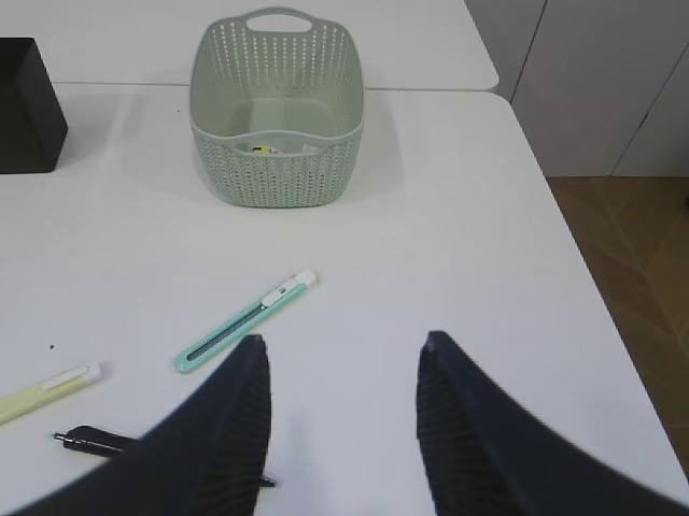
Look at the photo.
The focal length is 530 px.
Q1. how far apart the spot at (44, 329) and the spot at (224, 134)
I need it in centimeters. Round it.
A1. Roughly 26 cm in a straight line.

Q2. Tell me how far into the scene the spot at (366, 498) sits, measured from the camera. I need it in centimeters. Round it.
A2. Its depth is about 34 cm.

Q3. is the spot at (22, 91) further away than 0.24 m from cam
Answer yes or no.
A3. yes

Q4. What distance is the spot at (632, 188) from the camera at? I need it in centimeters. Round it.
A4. Its depth is about 162 cm.

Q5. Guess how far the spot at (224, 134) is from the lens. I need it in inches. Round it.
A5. I'd say 22 in.

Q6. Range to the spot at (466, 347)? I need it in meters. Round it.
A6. Roughly 0.41 m from the viewpoint.

